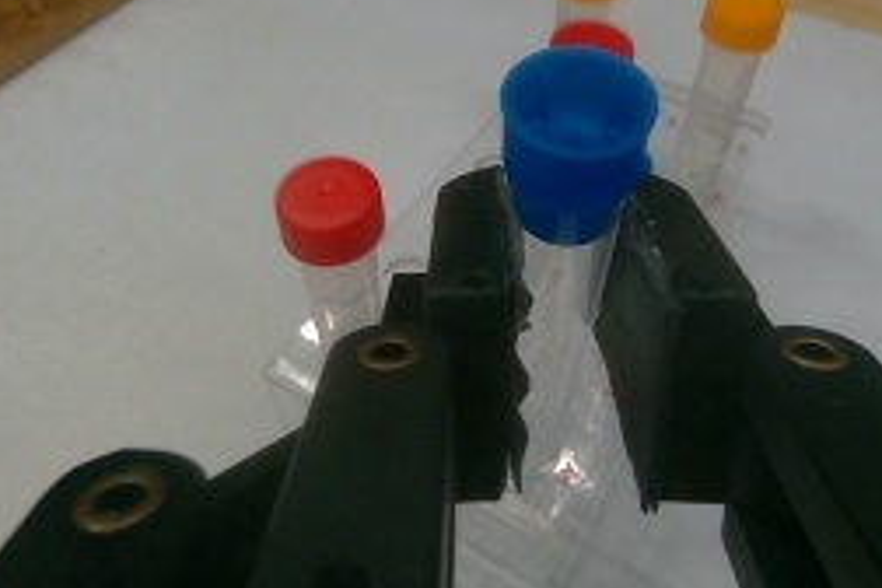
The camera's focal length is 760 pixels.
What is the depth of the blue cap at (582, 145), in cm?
6.5
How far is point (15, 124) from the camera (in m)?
0.351
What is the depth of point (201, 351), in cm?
26.9
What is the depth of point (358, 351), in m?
0.070
